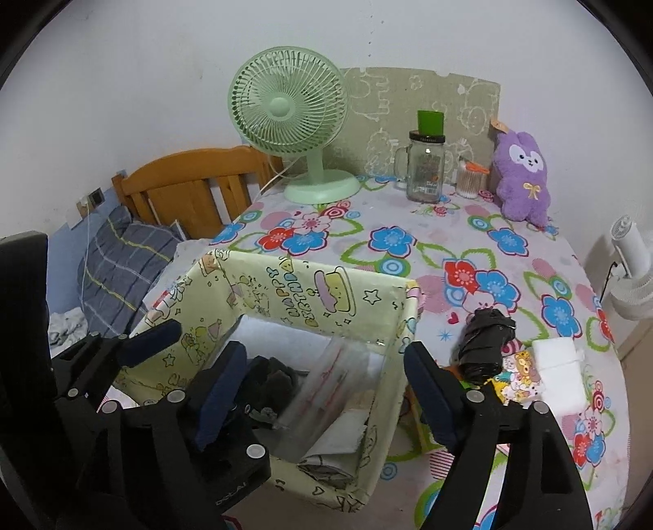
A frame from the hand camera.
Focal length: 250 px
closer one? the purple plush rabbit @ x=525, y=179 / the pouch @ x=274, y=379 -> pouch
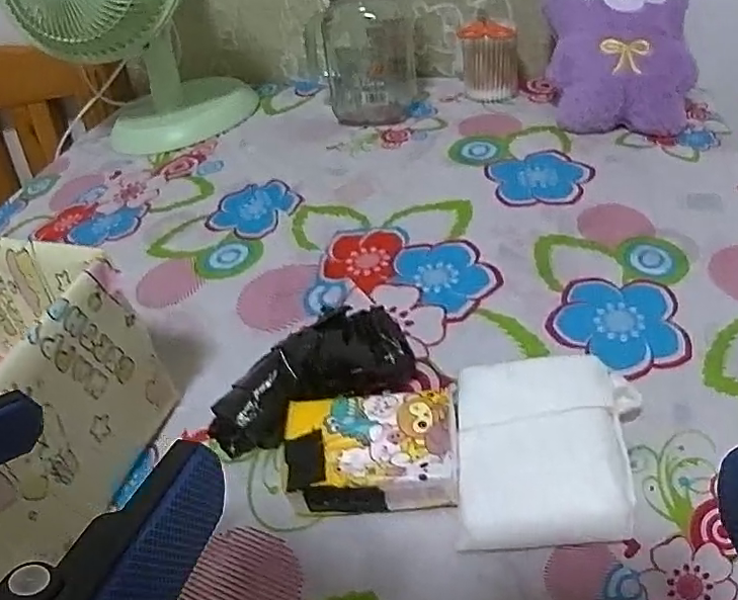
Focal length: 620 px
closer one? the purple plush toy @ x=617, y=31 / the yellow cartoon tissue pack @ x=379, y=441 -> yellow cartoon tissue pack
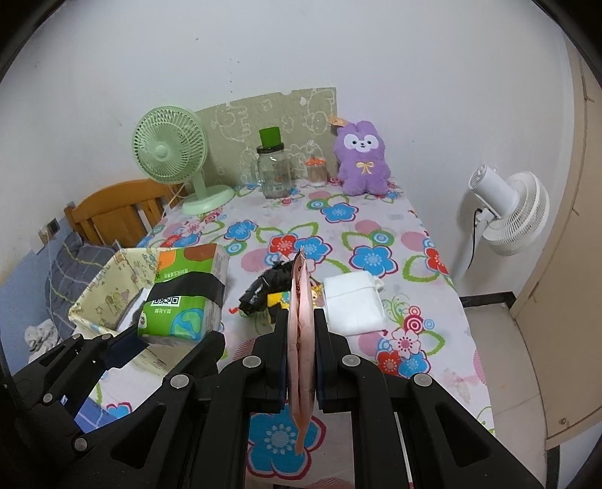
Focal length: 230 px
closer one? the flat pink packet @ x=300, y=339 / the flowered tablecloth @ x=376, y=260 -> flat pink packet
